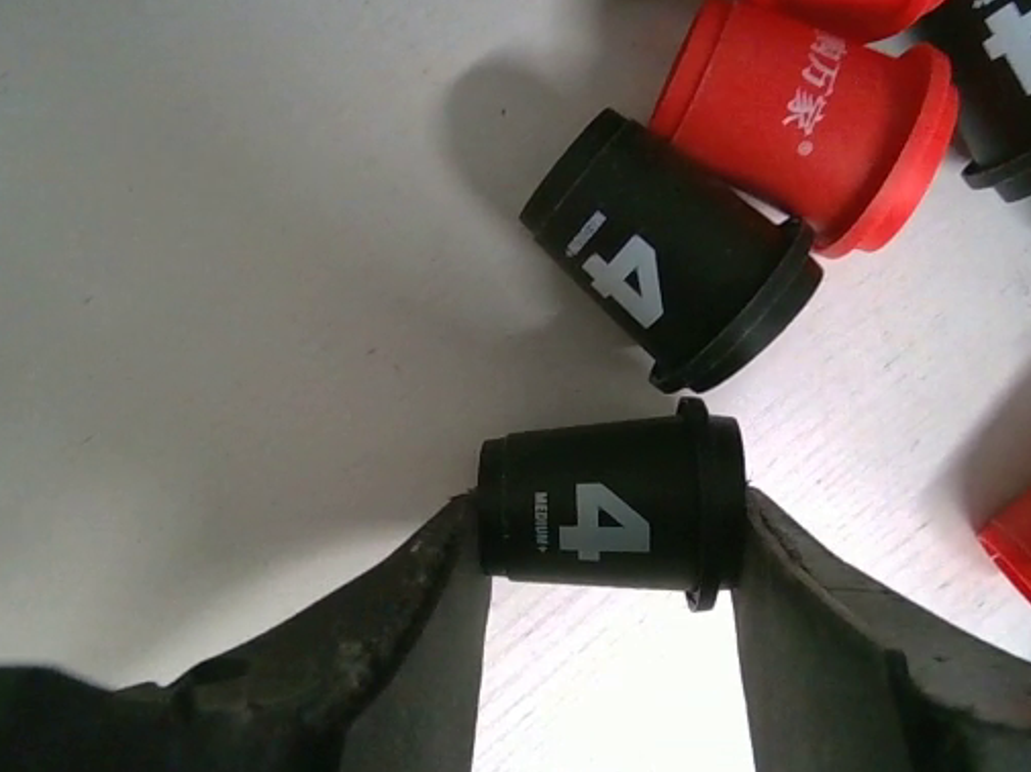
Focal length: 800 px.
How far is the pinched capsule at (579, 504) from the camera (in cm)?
12.6
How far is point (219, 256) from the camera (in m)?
0.133
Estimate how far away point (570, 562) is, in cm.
12.9
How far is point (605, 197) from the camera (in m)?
0.118
